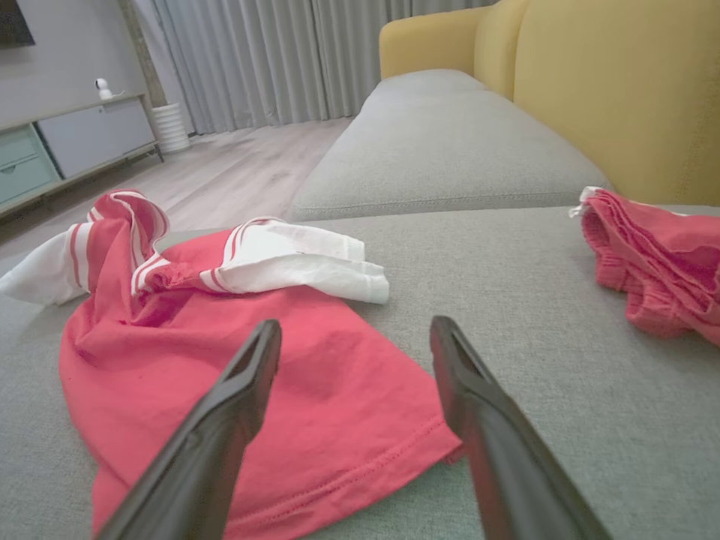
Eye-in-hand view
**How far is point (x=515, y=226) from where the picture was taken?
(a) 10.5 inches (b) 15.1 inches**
(b) 15.1 inches

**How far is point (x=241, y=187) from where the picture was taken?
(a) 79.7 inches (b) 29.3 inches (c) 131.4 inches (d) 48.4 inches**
(a) 79.7 inches

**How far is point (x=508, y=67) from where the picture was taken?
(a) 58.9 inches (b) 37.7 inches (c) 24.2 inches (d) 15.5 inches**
(a) 58.9 inches

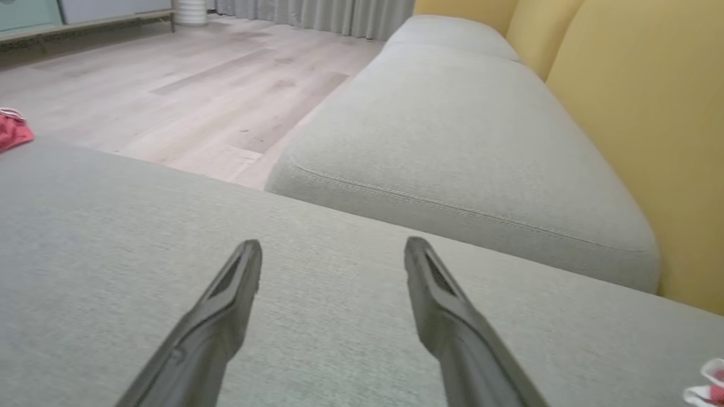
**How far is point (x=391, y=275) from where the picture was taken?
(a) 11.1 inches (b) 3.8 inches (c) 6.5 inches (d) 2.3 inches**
(a) 11.1 inches

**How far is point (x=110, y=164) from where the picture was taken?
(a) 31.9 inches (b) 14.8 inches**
(b) 14.8 inches

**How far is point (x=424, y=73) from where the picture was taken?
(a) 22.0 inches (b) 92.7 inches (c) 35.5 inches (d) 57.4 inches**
(c) 35.5 inches

